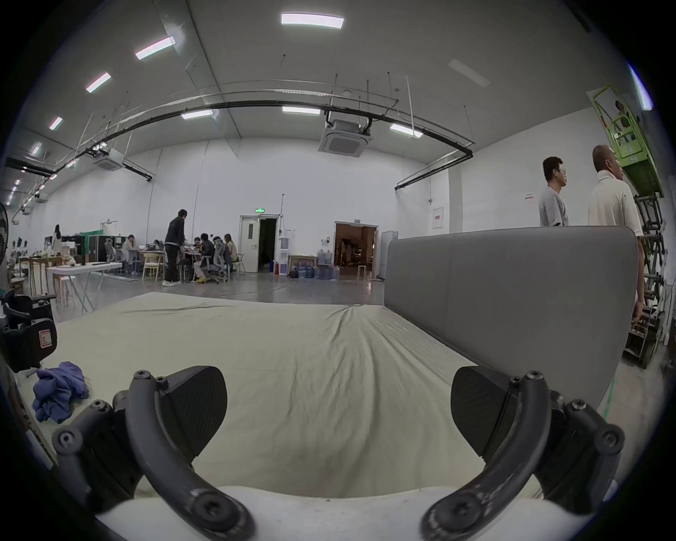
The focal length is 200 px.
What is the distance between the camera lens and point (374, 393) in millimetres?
483

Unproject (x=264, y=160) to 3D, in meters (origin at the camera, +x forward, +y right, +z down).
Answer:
(5.622, -2.381, -3.590)

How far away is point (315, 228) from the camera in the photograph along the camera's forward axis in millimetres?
6322

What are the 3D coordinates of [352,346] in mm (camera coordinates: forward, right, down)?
(775, 61, 308)

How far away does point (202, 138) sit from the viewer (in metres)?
4.766

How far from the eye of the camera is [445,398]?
1.401ft

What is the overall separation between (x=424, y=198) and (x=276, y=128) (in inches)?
227.75

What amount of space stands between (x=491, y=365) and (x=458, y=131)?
6.059m

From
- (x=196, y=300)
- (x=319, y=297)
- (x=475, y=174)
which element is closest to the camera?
(x=196, y=300)

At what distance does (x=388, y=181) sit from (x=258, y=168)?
4.461m

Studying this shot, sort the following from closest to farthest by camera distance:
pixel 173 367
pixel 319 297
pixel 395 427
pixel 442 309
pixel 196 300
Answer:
1. pixel 395 427
2. pixel 173 367
3. pixel 442 309
4. pixel 196 300
5. pixel 319 297

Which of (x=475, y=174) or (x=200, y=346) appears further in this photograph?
(x=475, y=174)

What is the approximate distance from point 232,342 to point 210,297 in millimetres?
3037

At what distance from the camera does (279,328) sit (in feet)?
2.982

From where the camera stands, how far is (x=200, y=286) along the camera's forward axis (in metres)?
3.697

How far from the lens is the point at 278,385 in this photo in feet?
1.595

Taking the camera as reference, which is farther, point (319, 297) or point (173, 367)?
point (319, 297)

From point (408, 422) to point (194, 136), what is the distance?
319.93 inches

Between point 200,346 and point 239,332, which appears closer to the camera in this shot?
point 200,346

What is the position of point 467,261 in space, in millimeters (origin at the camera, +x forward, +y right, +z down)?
(637, 473, -36)

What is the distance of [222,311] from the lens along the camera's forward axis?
104.8 centimetres

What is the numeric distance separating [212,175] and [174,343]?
22.459 ft

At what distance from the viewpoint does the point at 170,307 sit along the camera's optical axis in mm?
930
